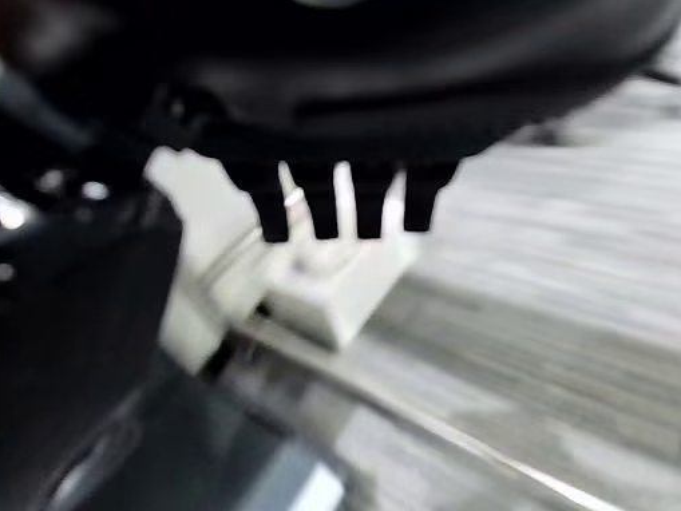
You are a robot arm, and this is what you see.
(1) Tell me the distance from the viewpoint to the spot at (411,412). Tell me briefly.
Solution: Looks like 23.9 inches.
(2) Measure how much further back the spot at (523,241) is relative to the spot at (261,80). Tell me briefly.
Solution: Just about 27.8 inches.
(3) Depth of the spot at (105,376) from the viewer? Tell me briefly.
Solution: Somewhere near 2.9 inches.
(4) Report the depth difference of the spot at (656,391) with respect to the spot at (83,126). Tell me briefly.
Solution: Close to 18.1 inches.
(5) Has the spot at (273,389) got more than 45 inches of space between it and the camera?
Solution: no
